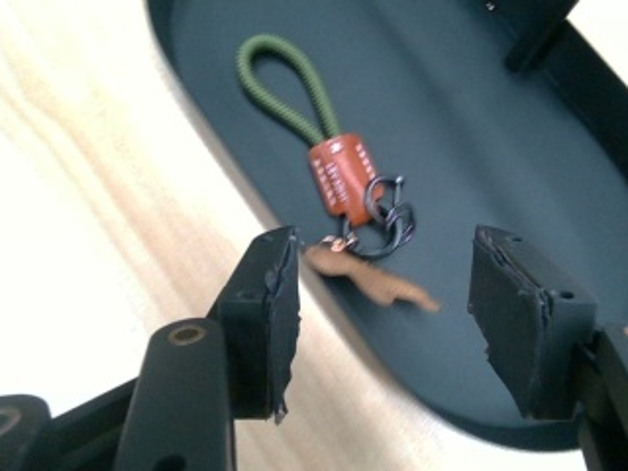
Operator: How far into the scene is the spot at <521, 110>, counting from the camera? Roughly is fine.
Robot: I'd estimate 20 cm.
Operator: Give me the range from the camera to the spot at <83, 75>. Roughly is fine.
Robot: Estimated at 21 cm.
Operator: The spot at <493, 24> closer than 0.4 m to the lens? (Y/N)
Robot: Y.
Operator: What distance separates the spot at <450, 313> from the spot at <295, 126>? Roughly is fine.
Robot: Estimated: 11 cm.
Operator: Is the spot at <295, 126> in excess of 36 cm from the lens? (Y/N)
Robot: N.
